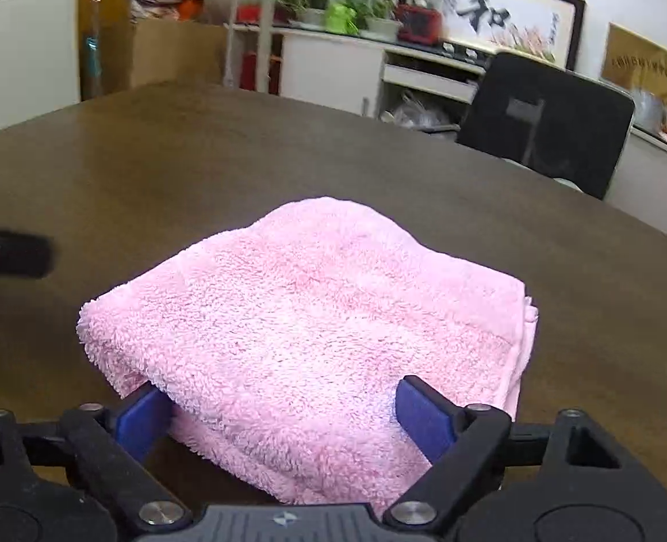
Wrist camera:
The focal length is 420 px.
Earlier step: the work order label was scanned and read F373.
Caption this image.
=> Gripper at a folded pink towel
Guess how far the pink fluffy towel at (302, 325) is from the lens. Answer in cm.
=> 14.7
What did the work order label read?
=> F373
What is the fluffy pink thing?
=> A folded towel
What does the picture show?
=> A gripper with blue pads is at a folded pink towel on a dark brown table, with a black chair and a white cabinet with plants behind.
How much further from the camera does point (353, 80) appear to be than point (93, 77), in cm?
=> 33.4
Quick check: how far is point (239, 351) from point (67, 35), in cm?
=> 136.0
Guess how far the dark wooden table at (165, 152) is from the lens. Answer in cm.
=> 38.4
